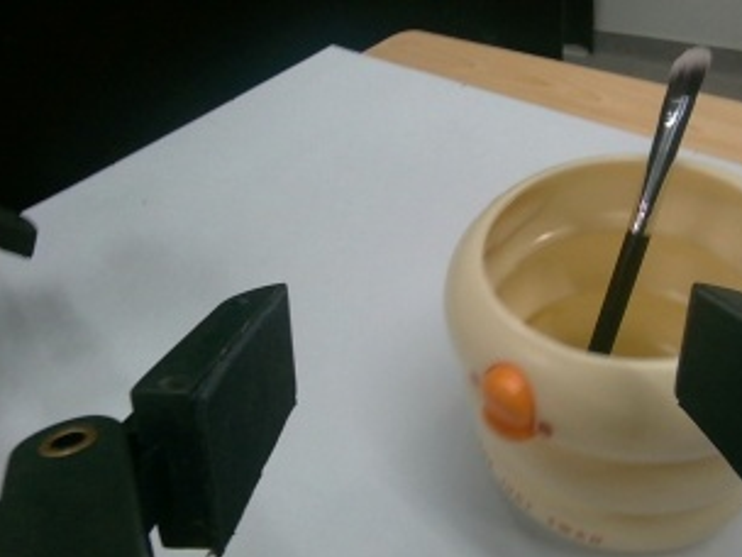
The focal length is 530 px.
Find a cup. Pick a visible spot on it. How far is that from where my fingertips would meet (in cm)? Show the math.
Where the fingertips would meet: at (477, 333), depth ≈ 11.2 cm
Cup: at (606, 465), depth ≈ 13.8 cm
Ahead = object depth − fingertip depth = 13.8 − 11.2 = 2.6 cm
Right of the fingertips ≈ 3.6 cm
Down from the fingertips ≈ 3.6 cm
Straight-line distance = √(ahead² + right² + down²) = √(2.6² + 3.6² + 3.6²) = 5.7 cm
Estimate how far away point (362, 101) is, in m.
0.45
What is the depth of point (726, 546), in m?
0.17
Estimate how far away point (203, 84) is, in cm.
64.6
